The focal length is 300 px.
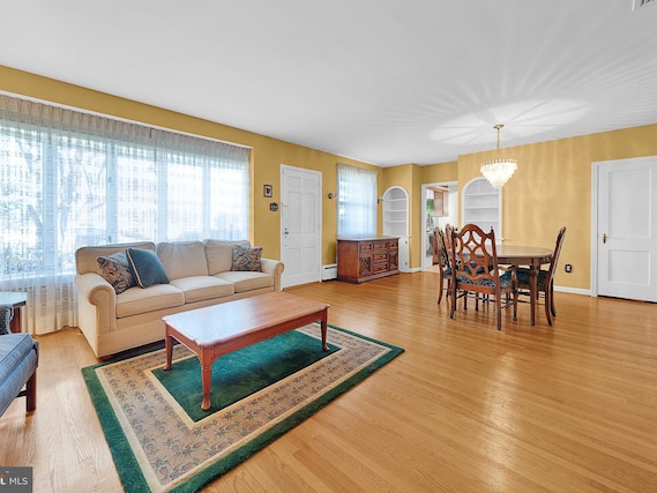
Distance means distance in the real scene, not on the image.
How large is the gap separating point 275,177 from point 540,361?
421cm

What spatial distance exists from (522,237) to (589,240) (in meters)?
0.89

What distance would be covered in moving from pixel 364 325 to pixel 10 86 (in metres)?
4.18

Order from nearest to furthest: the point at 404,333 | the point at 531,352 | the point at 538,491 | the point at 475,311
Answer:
the point at 538,491
the point at 531,352
the point at 404,333
the point at 475,311

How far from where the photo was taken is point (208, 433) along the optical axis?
161 cm

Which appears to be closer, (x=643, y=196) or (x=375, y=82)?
(x=375, y=82)

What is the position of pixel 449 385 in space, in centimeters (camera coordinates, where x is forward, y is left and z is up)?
(213, -85, -97)

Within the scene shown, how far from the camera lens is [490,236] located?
3.11m

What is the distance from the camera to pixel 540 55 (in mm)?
2589

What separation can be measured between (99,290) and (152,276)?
67cm

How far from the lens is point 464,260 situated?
3518mm

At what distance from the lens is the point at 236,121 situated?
4202 mm

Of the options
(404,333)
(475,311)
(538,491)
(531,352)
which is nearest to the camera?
(538,491)

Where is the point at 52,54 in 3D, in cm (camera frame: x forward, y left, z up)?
(254, 238, 165)

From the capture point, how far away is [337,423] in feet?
5.62

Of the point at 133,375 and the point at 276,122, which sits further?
the point at 276,122

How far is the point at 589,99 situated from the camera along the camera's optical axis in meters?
3.47

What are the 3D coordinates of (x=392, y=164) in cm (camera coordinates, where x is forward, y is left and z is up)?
(713, -149, 194)

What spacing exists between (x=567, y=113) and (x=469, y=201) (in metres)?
2.38

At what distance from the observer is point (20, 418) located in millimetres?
1699

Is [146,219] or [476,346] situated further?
[146,219]

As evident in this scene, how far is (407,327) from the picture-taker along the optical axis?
3311 millimetres

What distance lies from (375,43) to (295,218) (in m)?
3.33
